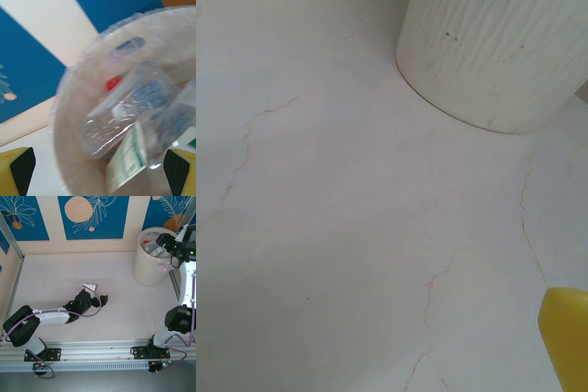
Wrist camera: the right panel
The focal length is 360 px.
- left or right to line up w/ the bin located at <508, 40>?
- Right.
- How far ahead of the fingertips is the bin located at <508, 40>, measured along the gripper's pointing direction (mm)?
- Roughly 285 mm.
